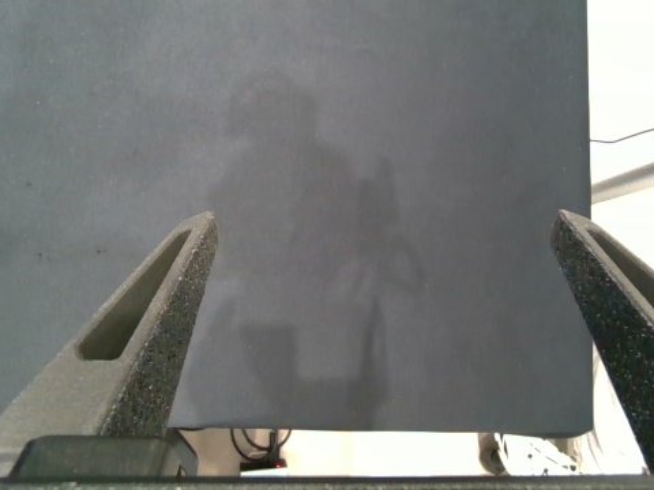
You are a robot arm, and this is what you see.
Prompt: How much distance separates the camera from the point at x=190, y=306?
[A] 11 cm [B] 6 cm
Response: [A] 11 cm

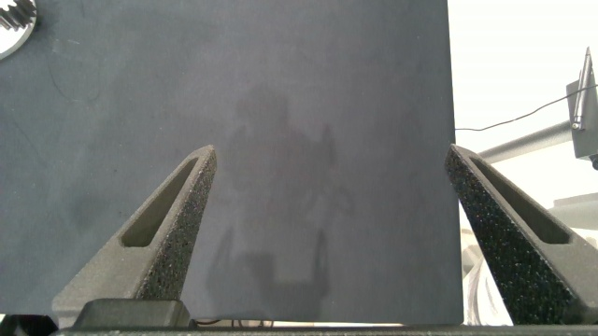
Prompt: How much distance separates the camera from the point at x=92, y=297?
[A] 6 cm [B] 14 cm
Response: [A] 6 cm

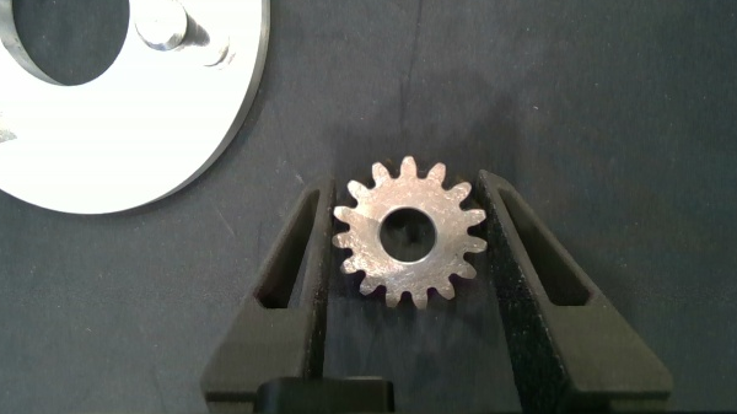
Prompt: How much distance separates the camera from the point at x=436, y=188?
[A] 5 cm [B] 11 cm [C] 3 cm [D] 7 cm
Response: [B] 11 cm

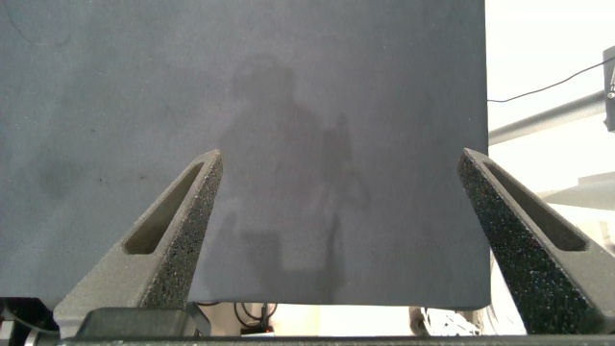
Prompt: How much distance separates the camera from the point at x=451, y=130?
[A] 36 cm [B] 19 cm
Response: [A] 36 cm

